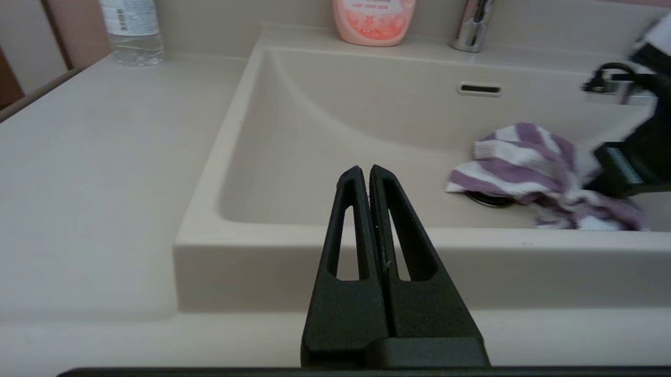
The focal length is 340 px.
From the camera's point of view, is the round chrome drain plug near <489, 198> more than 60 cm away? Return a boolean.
False
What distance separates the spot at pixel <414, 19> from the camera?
Roughly 52.6 cm
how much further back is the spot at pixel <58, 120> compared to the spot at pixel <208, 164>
Roughly 13.8 cm
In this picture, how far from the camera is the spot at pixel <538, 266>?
Roughly 19.5 cm
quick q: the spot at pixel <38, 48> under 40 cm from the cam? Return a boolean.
False
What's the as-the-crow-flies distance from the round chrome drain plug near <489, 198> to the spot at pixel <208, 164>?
Roughly 34.2 cm
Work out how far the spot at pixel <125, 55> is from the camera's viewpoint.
Roughly 46.1 cm
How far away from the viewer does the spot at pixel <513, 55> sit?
Roughly 51.7 cm
